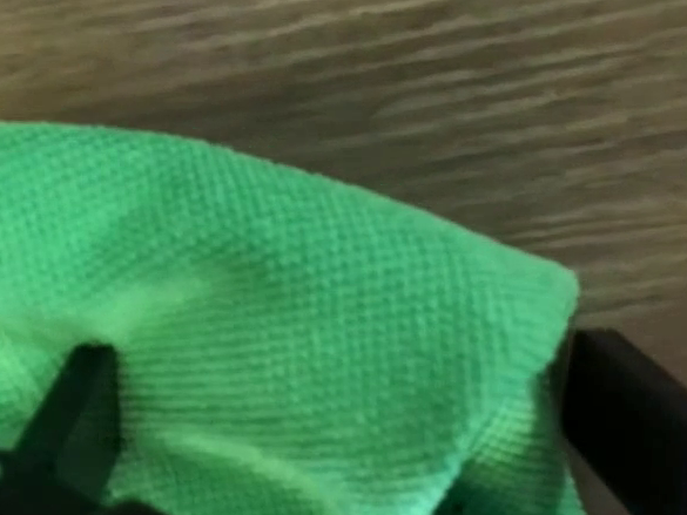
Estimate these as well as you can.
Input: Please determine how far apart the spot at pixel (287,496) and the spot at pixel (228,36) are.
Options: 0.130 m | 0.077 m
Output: 0.077 m
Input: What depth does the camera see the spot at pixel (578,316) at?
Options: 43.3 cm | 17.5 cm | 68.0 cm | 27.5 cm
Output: 17.5 cm
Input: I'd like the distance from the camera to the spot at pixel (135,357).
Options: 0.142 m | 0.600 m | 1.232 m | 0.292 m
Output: 0.142 m
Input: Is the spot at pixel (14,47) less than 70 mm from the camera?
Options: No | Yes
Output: No
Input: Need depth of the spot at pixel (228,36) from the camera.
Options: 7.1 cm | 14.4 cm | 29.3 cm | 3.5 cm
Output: 14.4 cm
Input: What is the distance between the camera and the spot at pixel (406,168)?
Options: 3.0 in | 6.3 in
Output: 6.3 in
